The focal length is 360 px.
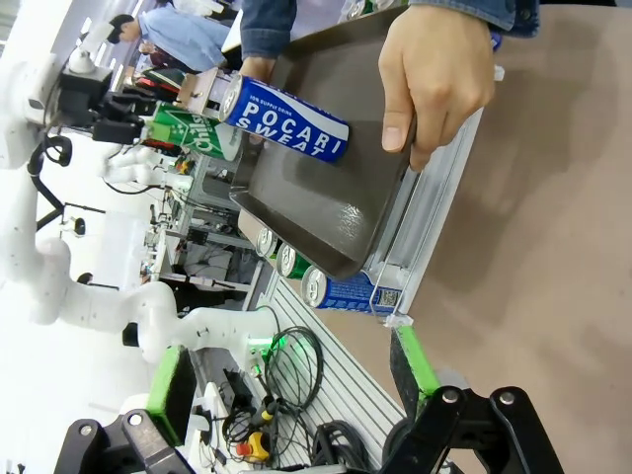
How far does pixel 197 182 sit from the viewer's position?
2.449m

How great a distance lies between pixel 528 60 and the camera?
14.42 inches

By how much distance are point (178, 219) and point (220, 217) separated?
19.86 inches

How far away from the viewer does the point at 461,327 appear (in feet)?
1.317

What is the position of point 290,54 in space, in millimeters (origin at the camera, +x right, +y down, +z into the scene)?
(-44, -323, 548)

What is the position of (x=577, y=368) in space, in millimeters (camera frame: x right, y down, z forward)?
(258, 122, 273)

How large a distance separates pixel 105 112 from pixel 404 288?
47.2 cm

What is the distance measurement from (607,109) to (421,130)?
0.807ft

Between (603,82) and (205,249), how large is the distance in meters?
3.529

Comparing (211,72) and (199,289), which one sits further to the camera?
(199,289)

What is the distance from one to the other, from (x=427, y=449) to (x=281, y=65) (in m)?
0.615

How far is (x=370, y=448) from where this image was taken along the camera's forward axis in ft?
2.143

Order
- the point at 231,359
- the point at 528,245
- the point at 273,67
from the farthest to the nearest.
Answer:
the point at 231,359
the point at 273,67
the point at 528,245

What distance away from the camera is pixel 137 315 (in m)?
0.808

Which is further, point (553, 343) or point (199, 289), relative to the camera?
point (199, 289)

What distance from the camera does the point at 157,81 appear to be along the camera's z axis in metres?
3.395

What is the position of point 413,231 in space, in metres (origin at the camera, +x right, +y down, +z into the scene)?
(0.134, -0.019, 0.487)

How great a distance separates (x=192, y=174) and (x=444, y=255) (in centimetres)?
239.0

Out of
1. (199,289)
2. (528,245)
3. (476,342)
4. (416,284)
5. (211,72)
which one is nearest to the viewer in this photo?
(528,245)

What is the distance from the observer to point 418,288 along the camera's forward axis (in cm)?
47.0

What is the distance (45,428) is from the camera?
132.0 cm

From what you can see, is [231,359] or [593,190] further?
[231,359]

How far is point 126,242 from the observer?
8.077ft
